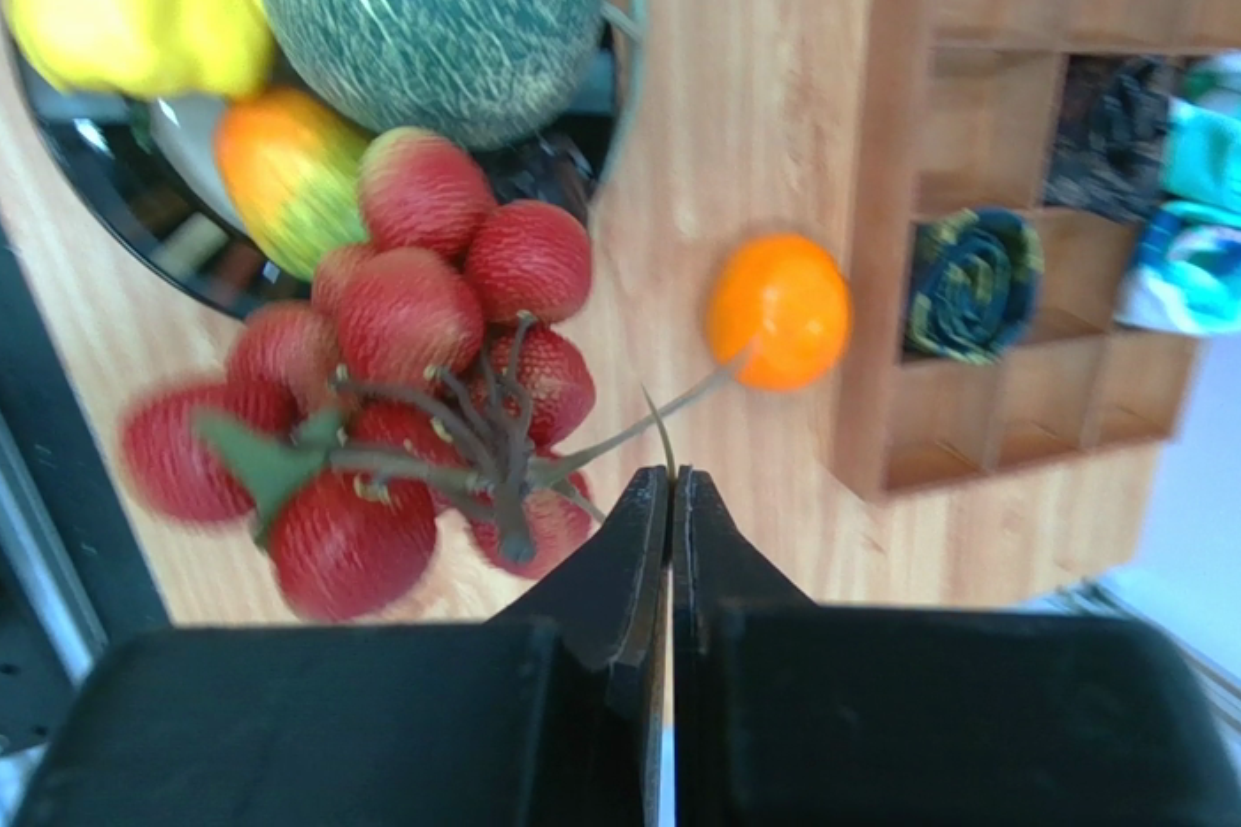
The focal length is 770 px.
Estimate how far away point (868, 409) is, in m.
0.46
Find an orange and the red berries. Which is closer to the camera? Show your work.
Orange: pixel (779, 310), depth: about 38.8 cm
Red berries: pixel (402, 420), depth: about 18.7 cm
Compare the depths: 18.7 < 38.8
Answer: red berries
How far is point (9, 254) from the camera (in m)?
0.32
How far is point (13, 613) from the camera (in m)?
0.35
